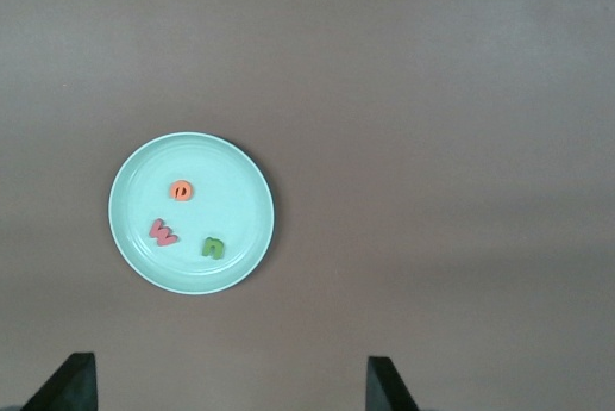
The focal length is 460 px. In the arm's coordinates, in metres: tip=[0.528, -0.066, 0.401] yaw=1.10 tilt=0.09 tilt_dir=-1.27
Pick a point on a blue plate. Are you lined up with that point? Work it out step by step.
Blue plate: pixel (221, 229)
Going straight down, the gripper lands at: (275, 188)
Error right in the image ~ -0.066 m
Error up in the image ~ -0.051 m
Image right, in the arm's axes = (cos(yaw), sin(yaw)) = (cos(1.10), sin(1.10)) = (0.454, 0.891)
Image up, in the arm's axes = (-sin(yaw), cos(yaw)) = (-0.891, 0.454)
Move = error right * image right + error up * image up = -0.066 * (0.454, 0.891) + (-0.051) * (-0.891, 0.454) = (0.015, -0.082) m
New position = tip + move = (0.528, -0.066) + (0.015, -0.082) = (0.543, -0.148) m
Distance to move = sqrt(0.015**2 + (-0.082)**2) = 0.083 m
Lined up (within 0.02 m)? 0.083 >= 0.02, so no
